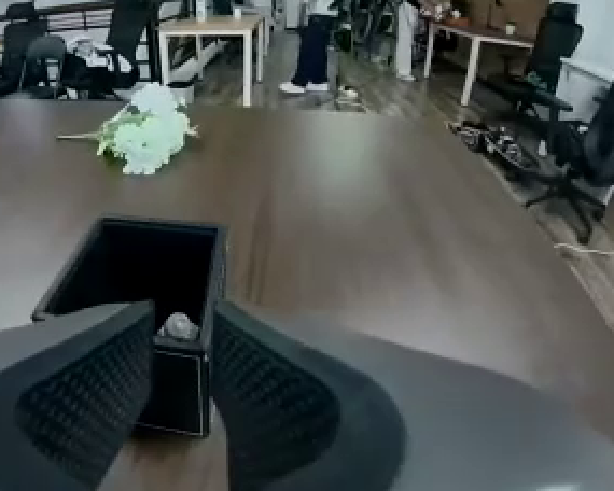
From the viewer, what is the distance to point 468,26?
3.256 metres

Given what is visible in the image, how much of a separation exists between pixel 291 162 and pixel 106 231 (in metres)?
0.396

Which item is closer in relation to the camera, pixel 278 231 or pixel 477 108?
pixel 278 231

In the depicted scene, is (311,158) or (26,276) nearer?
(26,276)

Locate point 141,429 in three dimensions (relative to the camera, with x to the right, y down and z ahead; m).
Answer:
(-0.116, 0.154, 0.234)

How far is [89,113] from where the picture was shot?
609 mm

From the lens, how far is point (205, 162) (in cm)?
52.2

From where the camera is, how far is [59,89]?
158.9cm

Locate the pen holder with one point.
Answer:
(128, 272)

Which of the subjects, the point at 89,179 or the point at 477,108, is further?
the point at 477,108

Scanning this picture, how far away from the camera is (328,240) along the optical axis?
42.9 centimetres

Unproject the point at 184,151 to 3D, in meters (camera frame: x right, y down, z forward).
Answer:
(-0.215, -0.164, 0.540)

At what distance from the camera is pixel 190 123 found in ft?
2.042

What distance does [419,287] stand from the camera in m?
0.392

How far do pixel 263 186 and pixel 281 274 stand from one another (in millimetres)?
173

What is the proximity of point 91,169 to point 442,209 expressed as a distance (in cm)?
56.6

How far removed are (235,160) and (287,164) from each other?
0.089m

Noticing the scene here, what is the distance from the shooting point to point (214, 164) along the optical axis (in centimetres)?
51.9
